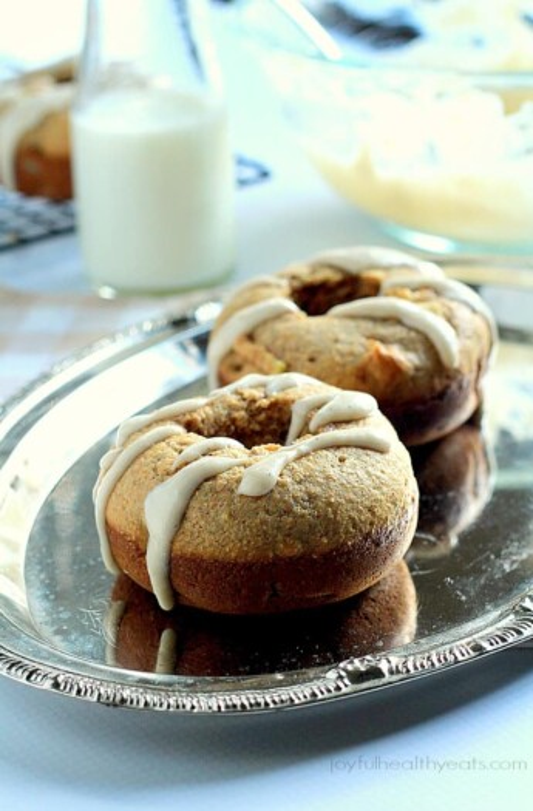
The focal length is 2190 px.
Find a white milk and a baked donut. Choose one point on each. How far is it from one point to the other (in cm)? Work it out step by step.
White milk: at (153, 190), depth ≈ 80.1 cm
Baked donut: at (258, 498), depth ≈ 55.2 cm
Gap across the image ≈ 10.9 cm
Depth gap = 80.1 − 55.2 = 24.9 cm
Distance = √(gap across the image² + depth gap²) = √(10.9² + 24.9²) = 27.2 cm
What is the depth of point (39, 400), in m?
0.666
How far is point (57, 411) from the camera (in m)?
0.664
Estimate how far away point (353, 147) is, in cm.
79.1
